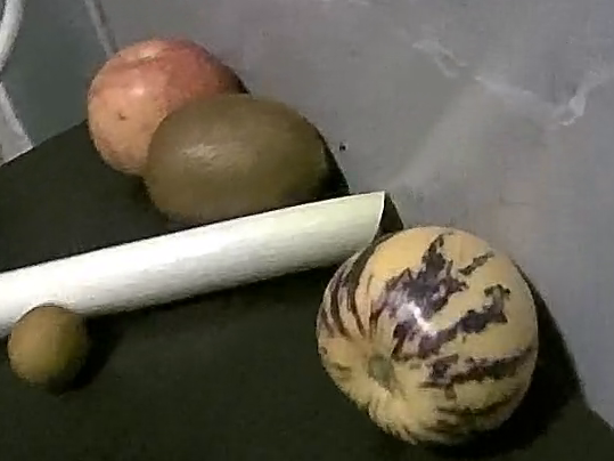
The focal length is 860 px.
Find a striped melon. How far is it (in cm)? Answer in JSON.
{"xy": [427, 322], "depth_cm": 18.7}
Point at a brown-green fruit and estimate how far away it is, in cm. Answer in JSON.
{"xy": [226, 158], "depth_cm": 27.8}
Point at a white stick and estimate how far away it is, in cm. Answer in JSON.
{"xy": [181, 265], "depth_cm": 26.9}
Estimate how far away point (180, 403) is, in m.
0.247
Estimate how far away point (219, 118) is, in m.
0.282
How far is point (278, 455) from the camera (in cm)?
22.5
